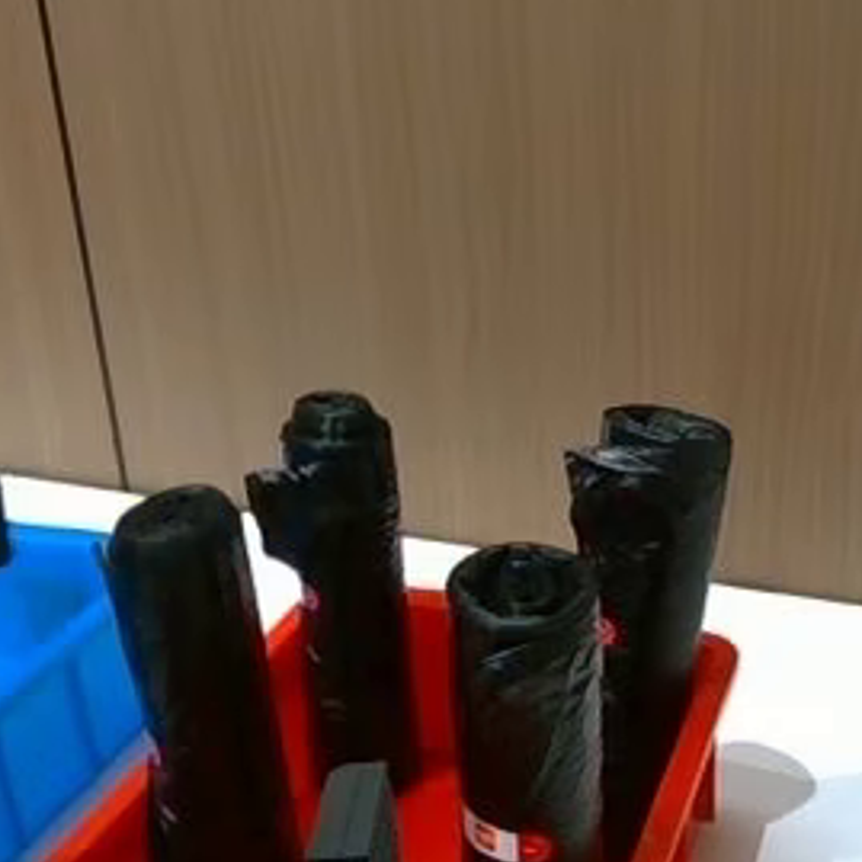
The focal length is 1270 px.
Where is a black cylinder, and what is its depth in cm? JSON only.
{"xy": [523, 604], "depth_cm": 33.6}
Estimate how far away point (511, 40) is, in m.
0.59
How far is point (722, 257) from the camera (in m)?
0.60
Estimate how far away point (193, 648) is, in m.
0.37
